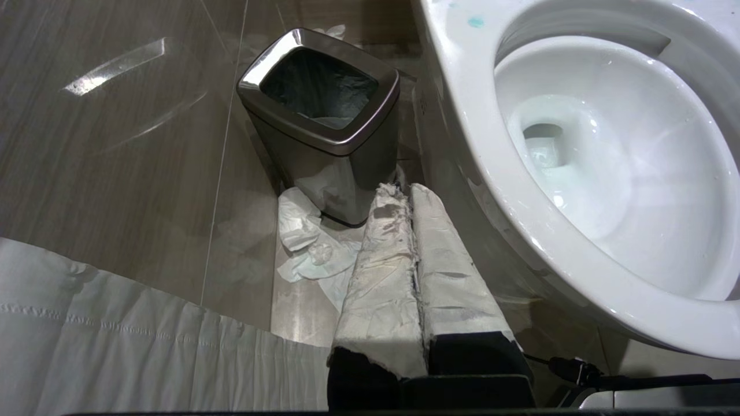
depth of the point at (x=327, y=211)
(Unit: cm) Reply in plain English.
The point at (x=327, y=211) sits 75.4 cm from the camera.
The point at (x=327, y=211) is how far from the point at (x=83, y=255)? (Unit: cm) Reply in plain English.
The direct distance between the point at (x=83, y=255) and the point at (x=327, y=211) works out to 49.2 cm.
Find out if the point at (x=520, y=65) is farther than 100 cm from the camera
True or false?
False
